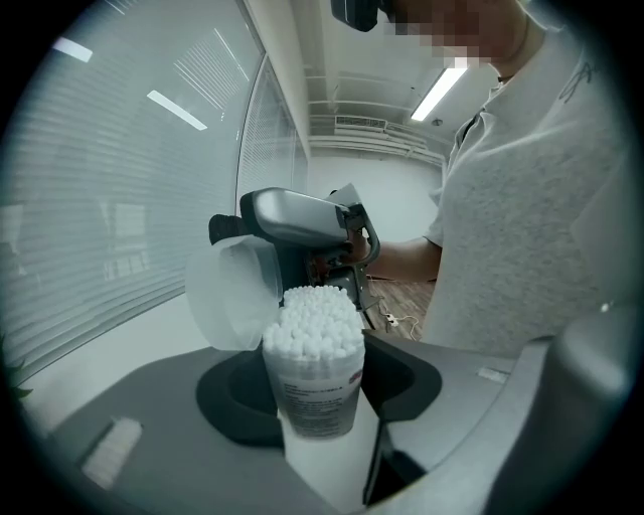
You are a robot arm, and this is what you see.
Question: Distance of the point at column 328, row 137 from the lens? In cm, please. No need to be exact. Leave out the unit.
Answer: 229

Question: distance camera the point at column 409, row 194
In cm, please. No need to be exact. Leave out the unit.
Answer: 281

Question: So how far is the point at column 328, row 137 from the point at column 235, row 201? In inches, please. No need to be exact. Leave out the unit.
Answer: 98

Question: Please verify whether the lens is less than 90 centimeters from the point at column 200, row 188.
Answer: Yep

